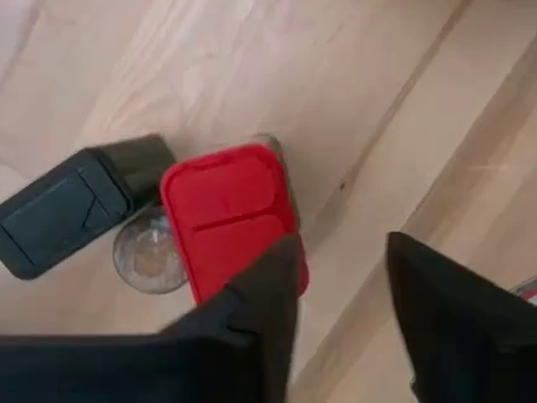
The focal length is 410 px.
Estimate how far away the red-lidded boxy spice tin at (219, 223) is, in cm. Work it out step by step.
Real span ≈ 4.7 cm
Edges: (175, 238), (290, 199)
Apparent span = √((290 − 175)² + (238 − 199)²) = 121 px
Depth = focal length × real span / apparent span = 410 × 4.7 / 121 = 15.9 cm
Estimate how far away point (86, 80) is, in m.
0.22
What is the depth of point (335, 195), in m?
0.24
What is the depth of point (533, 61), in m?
0.23
